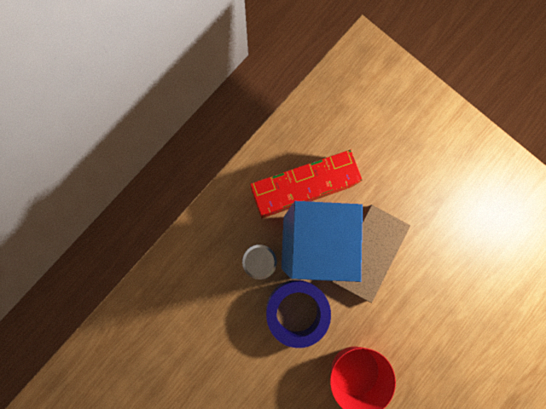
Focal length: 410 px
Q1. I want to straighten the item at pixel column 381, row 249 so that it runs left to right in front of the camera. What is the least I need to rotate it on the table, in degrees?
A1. Around 62 degrees

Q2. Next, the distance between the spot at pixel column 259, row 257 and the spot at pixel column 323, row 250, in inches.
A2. Around 5.9 in

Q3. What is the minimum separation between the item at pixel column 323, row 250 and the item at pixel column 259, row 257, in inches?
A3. Around 0.6 in

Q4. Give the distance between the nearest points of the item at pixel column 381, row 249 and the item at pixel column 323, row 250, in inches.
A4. Around 0.4 in

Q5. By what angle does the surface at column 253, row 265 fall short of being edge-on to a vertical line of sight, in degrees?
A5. Around 90 degrees

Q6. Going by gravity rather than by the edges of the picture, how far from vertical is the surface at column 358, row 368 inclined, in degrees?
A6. Around 90 degrees

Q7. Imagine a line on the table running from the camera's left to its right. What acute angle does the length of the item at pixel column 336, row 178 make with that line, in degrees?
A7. Around 19 degrees

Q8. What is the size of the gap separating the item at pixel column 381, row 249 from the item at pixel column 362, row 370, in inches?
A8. Around 3.0 in

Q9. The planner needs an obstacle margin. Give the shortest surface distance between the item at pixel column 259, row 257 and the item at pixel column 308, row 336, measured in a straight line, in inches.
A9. Around 1.3 in

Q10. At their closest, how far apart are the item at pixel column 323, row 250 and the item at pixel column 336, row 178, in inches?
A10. Around 0.4 in

